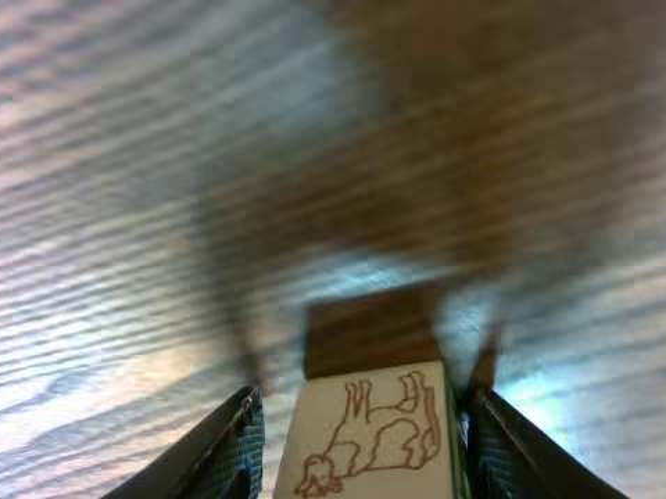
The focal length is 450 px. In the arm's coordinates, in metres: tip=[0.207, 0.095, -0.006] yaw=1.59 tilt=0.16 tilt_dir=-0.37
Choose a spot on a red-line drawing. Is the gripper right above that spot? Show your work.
Red-line drawing: pixel (387, 435)
Spot straight below the gripper: (363, 399)
Offset right in the picture ≈ 0.005 m
Offset up in the picture ≈ 0.010 m (as if seen from straight overhead; perspective puts the point's pixel below the landing spot)
Picture right, in the arm's axes = (cos(yaw), sin(yaw)) = (cos(1.59), sin(1.59)) = (-0.019, 1.000)
Picture up, in the arm's axes = (-sin(yaw), cos(yaw)) = (-1.000, -0.019)
Move = offset right * picture right + offset up * picture up = 0.005 * (-0.019, 1.000) + 0.010 * (-1.000, -0.019) = (-0.010, 0.005) m
Goal = tip + move = (0.207, 0.095) + (-0.010, 0.005) = (0.197, 0.100) m
Distance to move = sqrt((-0.010)^2 + 0.005^2) = 0.011 m
Lined up (within 0.02 m)? 0.011 < 0.02, so yes
